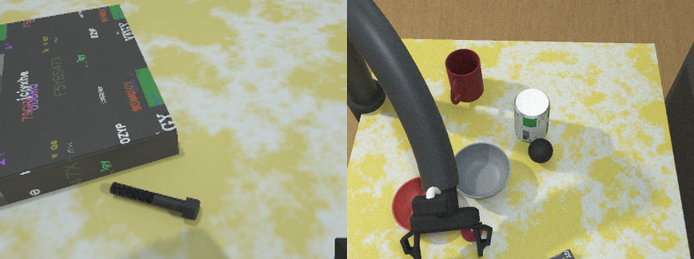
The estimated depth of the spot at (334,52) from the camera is 25.9 cm.
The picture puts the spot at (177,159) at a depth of 19.6 cm.
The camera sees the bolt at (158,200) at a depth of 17.0 cm.
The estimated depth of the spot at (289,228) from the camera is 16.2 cm.
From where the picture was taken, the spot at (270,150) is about 19.5 cm away.
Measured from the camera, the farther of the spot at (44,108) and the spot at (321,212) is the spot at (44,108).
